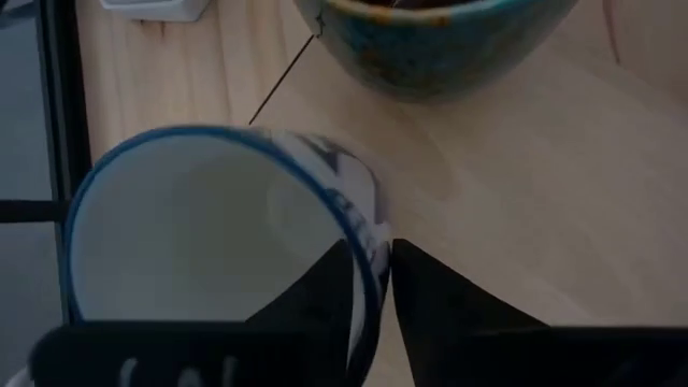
To line the gripper up with the wooden board at (175, 73), it should move 14.2 cm left and 5.4 cm up.
The along-axis distance from the fingertips to the wooden board at (175, 73) works out to 18.5 cm.
Compared with the fingertips, the blue mug at (424, 54) sits off to the side by 1.0 cm right.
Seen from the wrist camera, the blue mug at (424, 54) sits off the gripper axis vertically, at 5.9 cm up.
